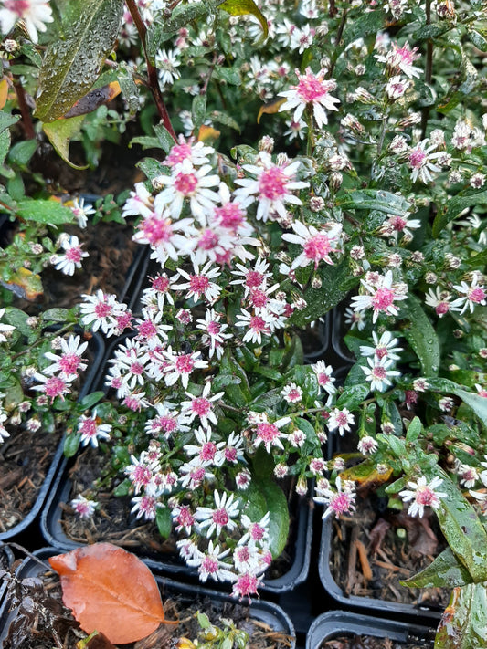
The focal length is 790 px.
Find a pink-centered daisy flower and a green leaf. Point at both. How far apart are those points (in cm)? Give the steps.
Pink-centered daisy flower: pixel (269, 187), depth ≈ 24.3 cm
Green leaf: pixel (421, 336), depth ≈ 31.7 cm
Difference in the image plane ≈ 7.9 cm
Depth difference = 31.7 − 24.3 = 7.4 cm
Total distance = √(difference in the image plane² + depth difference²) = √(7.9² + 7.4²) = 10.8 cm
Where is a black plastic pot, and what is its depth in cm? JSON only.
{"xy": [174, 561], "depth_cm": 32.4}
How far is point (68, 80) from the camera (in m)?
0.252
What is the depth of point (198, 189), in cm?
23.9
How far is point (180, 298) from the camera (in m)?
0.302
